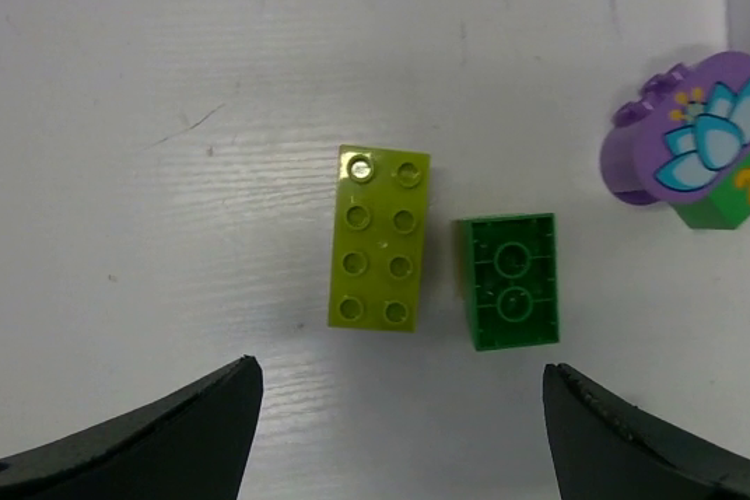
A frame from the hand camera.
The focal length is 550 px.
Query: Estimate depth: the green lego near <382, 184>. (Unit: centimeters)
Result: Looks like 18.8 cm.
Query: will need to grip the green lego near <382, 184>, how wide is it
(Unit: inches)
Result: 1.2 in or so.
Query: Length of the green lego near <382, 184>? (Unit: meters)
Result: That's around 0.062 m.
